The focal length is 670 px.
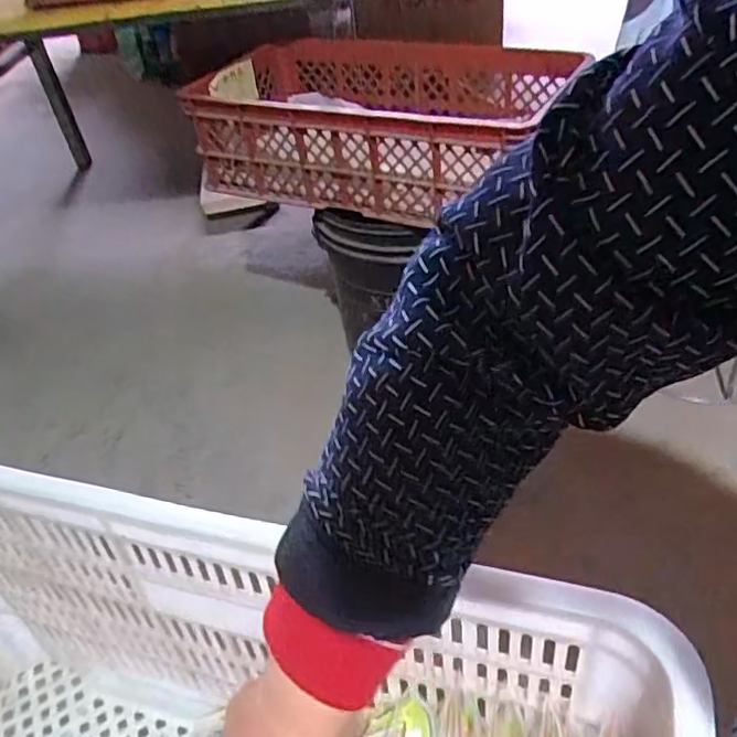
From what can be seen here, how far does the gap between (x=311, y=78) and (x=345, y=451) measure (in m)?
1.193

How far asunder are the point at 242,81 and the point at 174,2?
0.569 feet

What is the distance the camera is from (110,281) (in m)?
1.763

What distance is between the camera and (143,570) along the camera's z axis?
0.480 meters

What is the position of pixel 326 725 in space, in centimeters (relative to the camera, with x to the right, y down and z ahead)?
(-2.2, 18.6, 35.0)

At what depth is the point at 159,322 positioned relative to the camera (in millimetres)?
1580

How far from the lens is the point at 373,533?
31.4 cm

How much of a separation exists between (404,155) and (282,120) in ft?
0.701

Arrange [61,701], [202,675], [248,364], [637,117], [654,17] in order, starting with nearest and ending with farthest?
[637,117]
[202,675]
[61,701]
[654,17]
[248,364]

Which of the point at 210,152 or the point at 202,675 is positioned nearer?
the point at 202,675

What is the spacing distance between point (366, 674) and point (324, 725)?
0.045 m

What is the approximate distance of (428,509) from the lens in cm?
31.1

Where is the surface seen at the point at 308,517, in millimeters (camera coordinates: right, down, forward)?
(-30, 74, 334)

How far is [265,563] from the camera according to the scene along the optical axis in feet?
1.364

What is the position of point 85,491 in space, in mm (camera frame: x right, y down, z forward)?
(-189, 82, 448)

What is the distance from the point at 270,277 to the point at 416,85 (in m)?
0.657

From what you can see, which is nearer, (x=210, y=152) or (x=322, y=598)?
(x=322, y=598)

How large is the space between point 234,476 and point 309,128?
2.205 ft

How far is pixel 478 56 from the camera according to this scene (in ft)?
3.646

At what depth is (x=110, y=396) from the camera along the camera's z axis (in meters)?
1.467

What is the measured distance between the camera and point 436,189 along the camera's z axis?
1.027 m

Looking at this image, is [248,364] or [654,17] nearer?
[654,17]

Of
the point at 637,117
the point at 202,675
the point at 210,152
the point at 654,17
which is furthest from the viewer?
the point at 210,152
